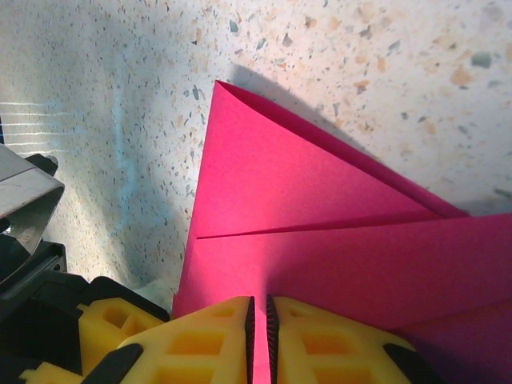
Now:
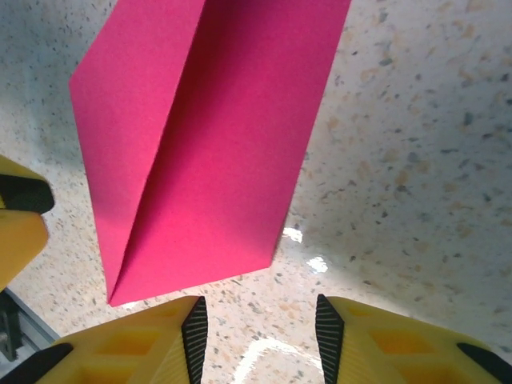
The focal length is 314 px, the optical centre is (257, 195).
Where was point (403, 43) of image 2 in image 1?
out of view
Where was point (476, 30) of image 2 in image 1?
out of view
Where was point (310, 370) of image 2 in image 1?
out of view
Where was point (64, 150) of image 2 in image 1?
[128, 238]
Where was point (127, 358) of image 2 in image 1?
on the gripper
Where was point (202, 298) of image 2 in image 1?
on the gripper
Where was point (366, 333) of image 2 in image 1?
on the gripper
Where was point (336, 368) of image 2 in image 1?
on the gripper
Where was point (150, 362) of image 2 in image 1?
on the gripper
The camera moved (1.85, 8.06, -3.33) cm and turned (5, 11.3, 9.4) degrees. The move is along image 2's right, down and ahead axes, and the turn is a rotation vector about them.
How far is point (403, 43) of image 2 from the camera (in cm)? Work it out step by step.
In image 1: out of view, so can't triangulate
Depth ≈ 8.4 cm
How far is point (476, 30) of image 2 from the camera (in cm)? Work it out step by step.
In image 1: out of view, so can't triangulate
Depth ≈ 7.5 cm
